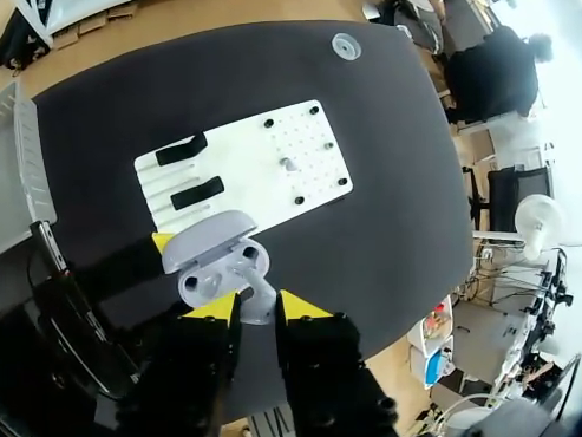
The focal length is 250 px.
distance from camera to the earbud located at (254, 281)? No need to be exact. It's 4 in away.
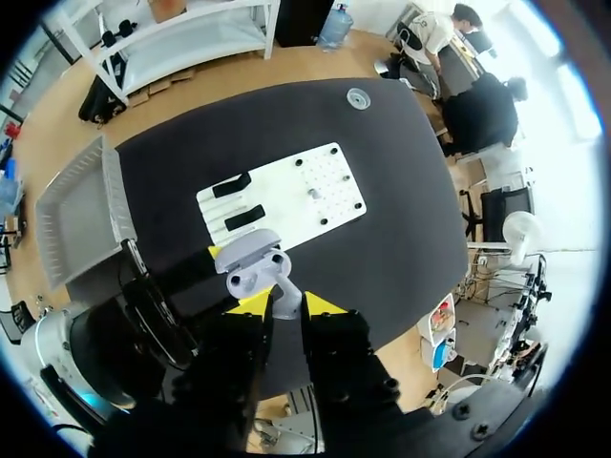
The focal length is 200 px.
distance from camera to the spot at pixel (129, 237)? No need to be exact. It's 11 in away.
